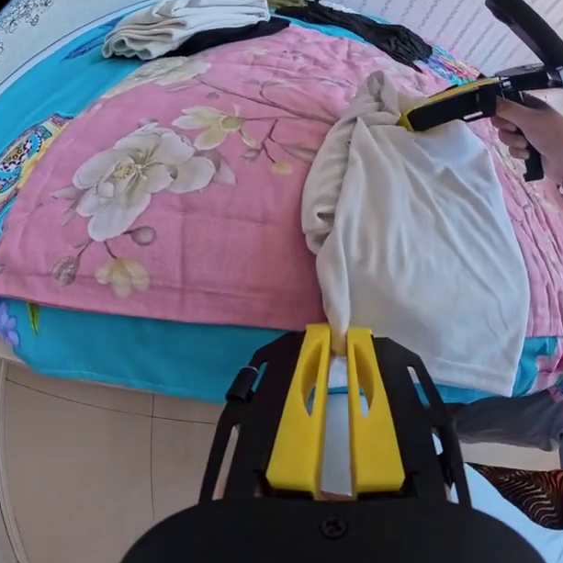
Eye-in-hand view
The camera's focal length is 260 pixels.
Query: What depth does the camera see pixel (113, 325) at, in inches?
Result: 7.6
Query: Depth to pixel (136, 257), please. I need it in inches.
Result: 7.6
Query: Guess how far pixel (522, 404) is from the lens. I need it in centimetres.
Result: 44.4
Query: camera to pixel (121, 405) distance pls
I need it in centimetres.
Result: 63.3
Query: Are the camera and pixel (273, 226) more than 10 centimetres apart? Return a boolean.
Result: True
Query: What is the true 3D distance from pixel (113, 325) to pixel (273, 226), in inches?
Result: 6.1
